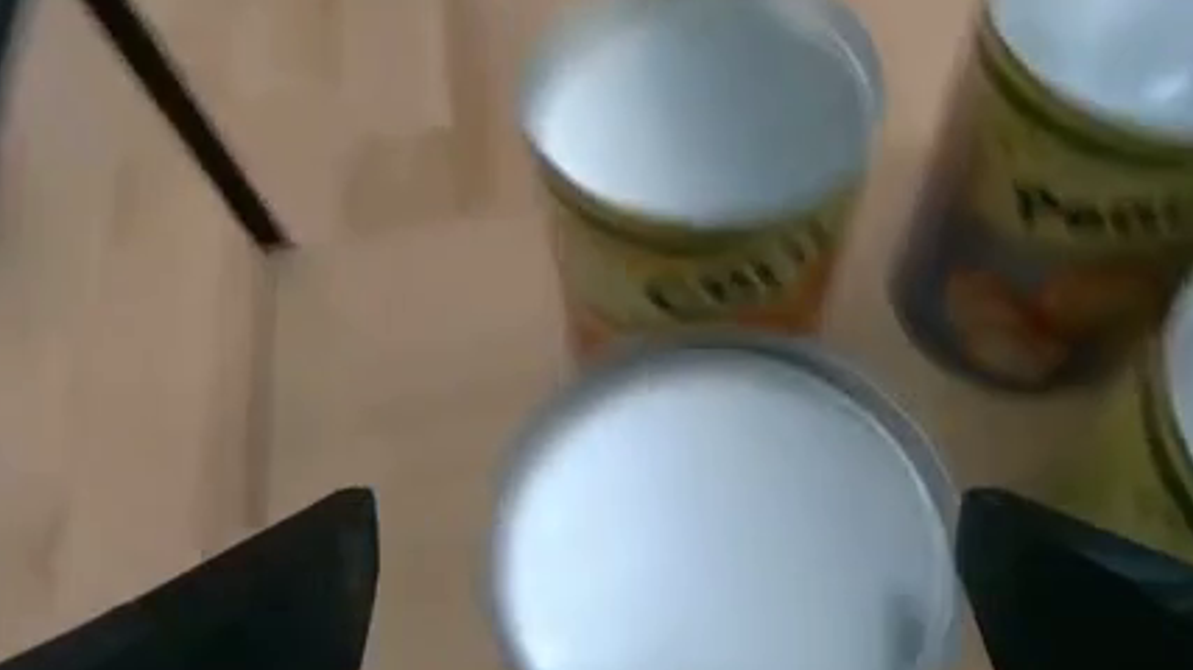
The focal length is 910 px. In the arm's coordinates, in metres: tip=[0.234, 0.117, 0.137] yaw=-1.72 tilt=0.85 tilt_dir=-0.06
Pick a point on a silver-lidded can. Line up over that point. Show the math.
Silver-lidded can: at (719, 570)
Going straight down, the gripper lands at: (687, 574)
Error right in the image ≈ 0.004 m
Error up in the image ≈ 0.000 m
Image right, in the arm's axes = (cos(yaw), sin(yaw)) = (cos(-1.72), sin(-1.72)) = (-0.149, -0.989)
Image up, in the arm's axes = (-sin(yaw), cos(yaw)) = (0.989, -0.149)
Move = error right × image right + error up × image up = 0.004 × (-0.149, -0.989) + 0.000 × (0.989, -0.149) = (-0.001, -0.004) m
Target = tip + move = (0.234, 0.117) + (-0.001, -0.004) = (0.233, 0.113) m
Length of the move = √((-0.001)² + (-0.004)²) = 0.004 m
Lined up already (within 0.02 m)? 0.004 < 0.02, so yes
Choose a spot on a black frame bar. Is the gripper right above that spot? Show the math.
Black frame bar: at (129, 43)
Going straight down, the gripper lands at: (687, 574)
Error right in the image ≈ -0.123 m
Error up in the image ≈ 0.128 m
Image right, in the arm's axes = (cos(yaw), sin(yaw)) = (cos(-1.72), sin(-1.72)) = (-0.149, -0.989)
Image up, in the arm's axes = (-sin(yaw), cos(yaw)) = (0.989, -0.149)
Move = error right × image right + error up × image up = -0.123 × (-0.149, -0.989) + 0.128 × (0.989, -0.149) = (0.145, 0.103) m
Target = tip + move = (0.234, 0.117) + (0.145, 0.103) = (0.379, 0.220) m
Length of the move = √(0.145² + 0.103²) = 0.178 m
Lined up (within 0.02 m)? 0.178 ≥ 0.02, so no
